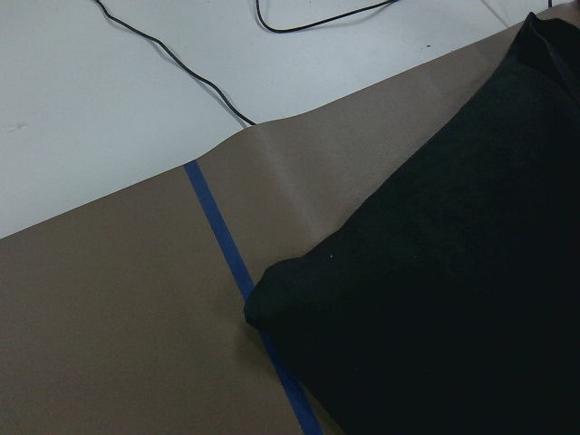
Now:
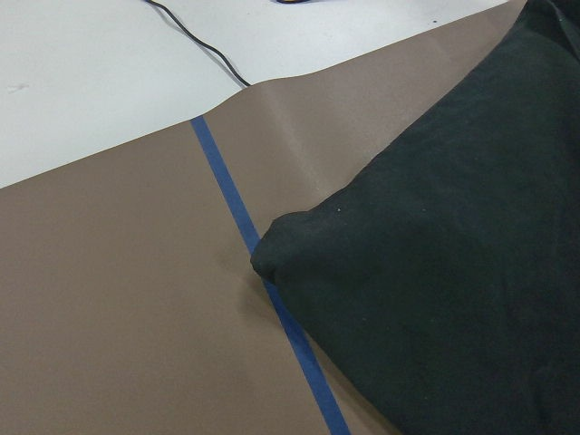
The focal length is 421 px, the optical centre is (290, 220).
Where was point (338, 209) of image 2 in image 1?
[330, 256]
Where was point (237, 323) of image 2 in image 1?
[232, 373]
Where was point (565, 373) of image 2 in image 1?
[559, 421]
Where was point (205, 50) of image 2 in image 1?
[200, 83]
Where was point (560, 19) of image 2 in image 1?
[551, 53]
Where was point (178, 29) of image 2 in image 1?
[174, 63]
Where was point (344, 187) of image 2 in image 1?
[337, 230]
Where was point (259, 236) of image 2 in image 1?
[253, 282]
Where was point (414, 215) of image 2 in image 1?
[406, 260]
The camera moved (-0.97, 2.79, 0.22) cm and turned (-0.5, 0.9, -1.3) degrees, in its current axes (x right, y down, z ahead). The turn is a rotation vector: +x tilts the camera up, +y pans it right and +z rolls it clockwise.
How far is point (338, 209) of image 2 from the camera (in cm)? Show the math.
In image 1: (330, 256)
Lens distortion: small
Corrected for the turn = (330, 256) rotated by (0.5, -0.9, 1.3) degrees = (323, 253)
Shift in y = 253 − 209 = 44 px
Pixels from centre = 253 − 220 = 33 px
Depth = (focal length × move down − pixels from centre × move ahead) / shift = (421 × 2.79 − 33 × 0.22) / 44 = (1174.59 − 7.26) / 44 = 1167.33 / 44 = 26.5 cm
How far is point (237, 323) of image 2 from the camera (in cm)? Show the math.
In image 1: (232, 373)
Lens distortion: small
Corrected for the turn = (232, 373) rotated by (0.5, -0.9, 1.3) degrees = (222, 368)
Shift in y = 368 − 323 = 45 px
Pixels from centre = 368 − 220 = 148 px
Depth = (focal length × move down − pixels from centre × move ahead) / shift = (421 × 2.79 − 148 × 0.22) / 45 = (1174.59 − 32.56) / 45 = 1142.03 / 45 = 25.4 cm
